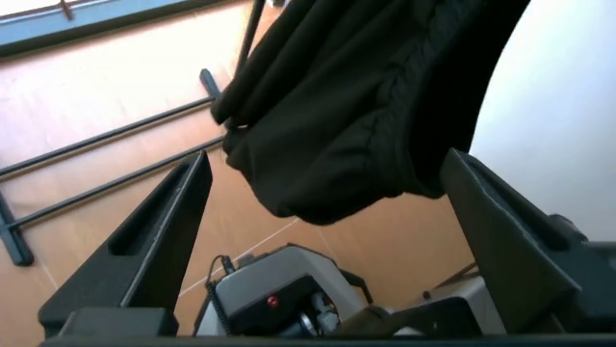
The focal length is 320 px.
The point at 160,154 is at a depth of 109.2 cm.
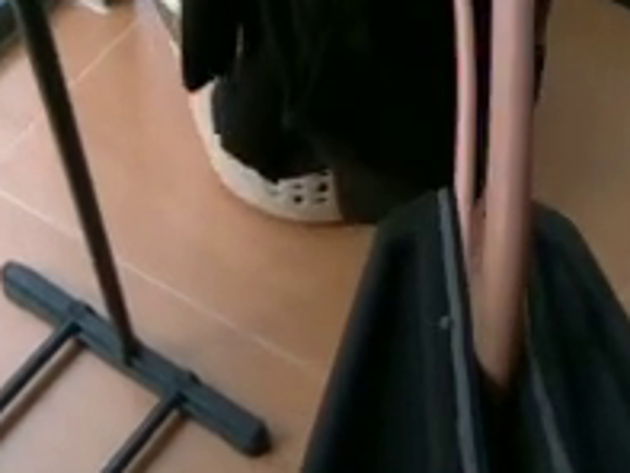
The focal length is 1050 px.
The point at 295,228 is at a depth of 137.9 cm.
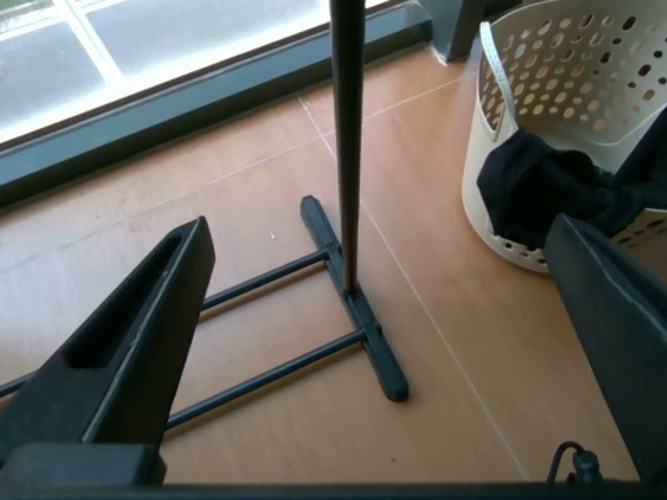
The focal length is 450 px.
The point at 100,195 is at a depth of 66.8 cm.
